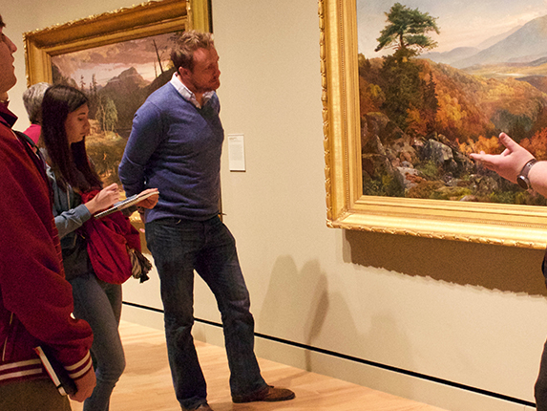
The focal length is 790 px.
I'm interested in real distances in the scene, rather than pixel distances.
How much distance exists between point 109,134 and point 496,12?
426 cm

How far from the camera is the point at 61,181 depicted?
12.0 ft

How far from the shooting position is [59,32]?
780 cm

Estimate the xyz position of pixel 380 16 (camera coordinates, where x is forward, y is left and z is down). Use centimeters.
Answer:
(477, -64, -113)

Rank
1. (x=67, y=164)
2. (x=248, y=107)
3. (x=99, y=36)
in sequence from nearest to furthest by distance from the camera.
(x=67, y=164) < (x=248, y=107) < (x=99, y=36)

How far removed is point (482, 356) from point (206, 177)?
6.25 feet

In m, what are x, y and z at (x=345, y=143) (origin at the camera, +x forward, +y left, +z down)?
(5.07, -0.46, -0.39)

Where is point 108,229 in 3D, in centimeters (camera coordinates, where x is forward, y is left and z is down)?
(369, 76, 11)

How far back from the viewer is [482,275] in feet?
14.3

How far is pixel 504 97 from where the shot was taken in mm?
4170

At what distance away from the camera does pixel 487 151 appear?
4.27 metres

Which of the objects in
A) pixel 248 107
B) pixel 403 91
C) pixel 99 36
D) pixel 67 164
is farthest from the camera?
pixel 99 36

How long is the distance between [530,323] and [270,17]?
2806 millimetres

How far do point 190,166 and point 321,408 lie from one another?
165cm

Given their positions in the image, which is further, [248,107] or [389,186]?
[248,107]

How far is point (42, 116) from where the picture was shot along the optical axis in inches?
146

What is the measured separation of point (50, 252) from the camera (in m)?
2.22

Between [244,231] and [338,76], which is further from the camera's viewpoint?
[244,231]

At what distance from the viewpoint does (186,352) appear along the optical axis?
4.65 meters

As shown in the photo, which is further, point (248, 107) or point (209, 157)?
point (248, 107)

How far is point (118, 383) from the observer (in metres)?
5.49

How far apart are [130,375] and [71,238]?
237 cm

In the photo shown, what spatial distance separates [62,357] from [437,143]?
2865mm
